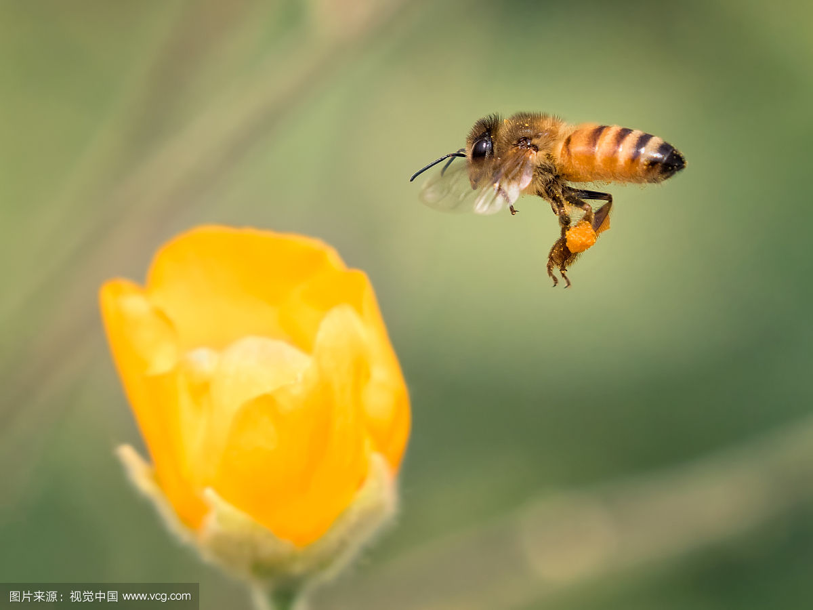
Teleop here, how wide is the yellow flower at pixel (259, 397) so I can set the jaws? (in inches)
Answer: ~0.6 inches
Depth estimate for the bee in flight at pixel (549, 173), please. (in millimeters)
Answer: ~72 millimeters
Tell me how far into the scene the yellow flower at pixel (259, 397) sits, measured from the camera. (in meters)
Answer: ~0.066 meters
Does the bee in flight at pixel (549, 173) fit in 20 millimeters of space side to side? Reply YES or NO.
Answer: YES
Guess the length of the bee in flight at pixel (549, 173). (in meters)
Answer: ~0.013 meters
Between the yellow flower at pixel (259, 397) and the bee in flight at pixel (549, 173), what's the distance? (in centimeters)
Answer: ~1.8 centimeters
